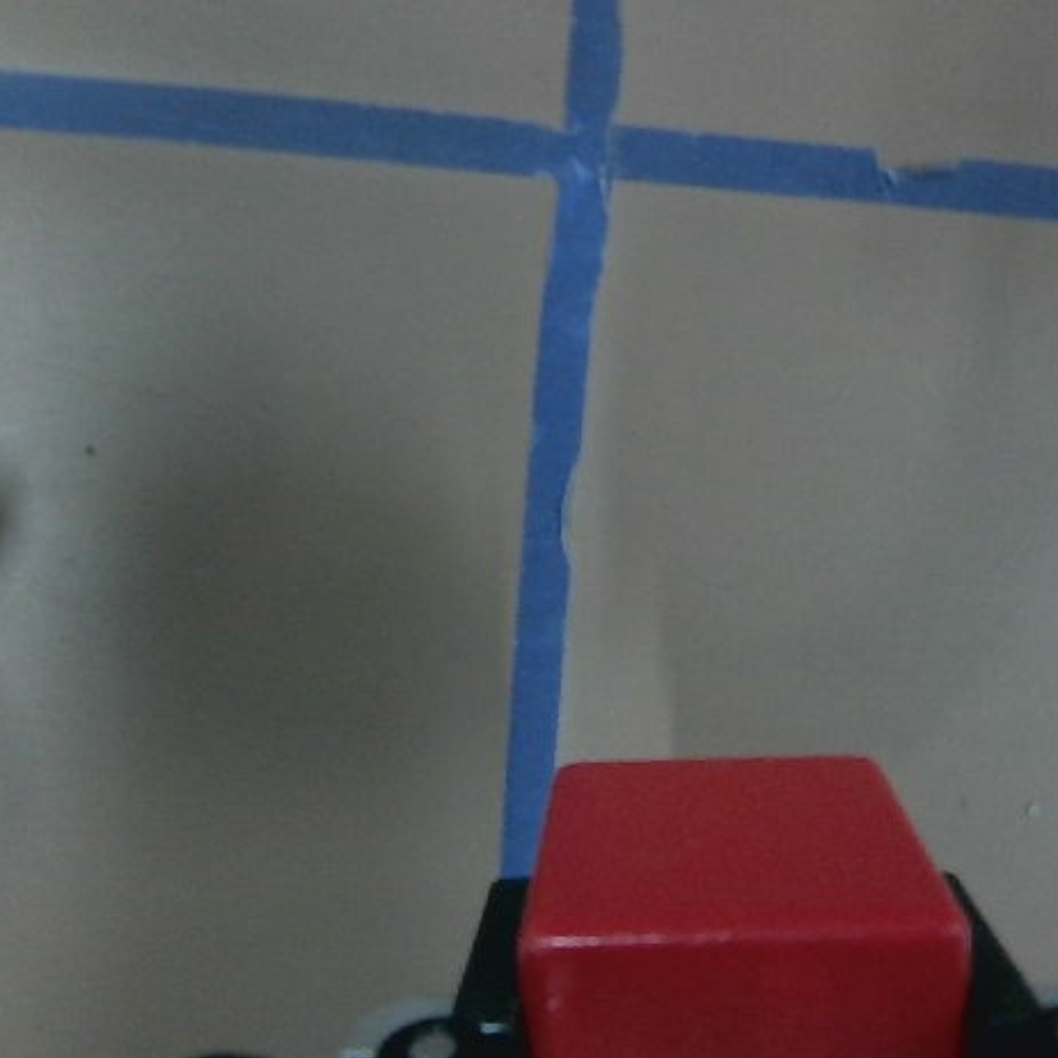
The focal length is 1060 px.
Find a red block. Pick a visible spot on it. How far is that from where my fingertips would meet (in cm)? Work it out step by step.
Where the fingertips would meet: at (720, 934), depth ≈ 16.0 cm
Red block: at (747, 928), depth ≈ 12.4 cm
Ahead = object depth - fingertip depth = 12.4 - 16.0 = -3.6 cm
Right of the fingertips ≈ 0.0 cm
Down from the fingertips ≈ -1.4 cm
Total distance = √(ahead² + right² + down²) = √((-3.6)² + 0.0² + (-1.4)²) = 3.9 cm
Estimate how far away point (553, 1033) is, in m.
0.126
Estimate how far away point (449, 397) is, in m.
0.204
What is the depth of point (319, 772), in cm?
21.7
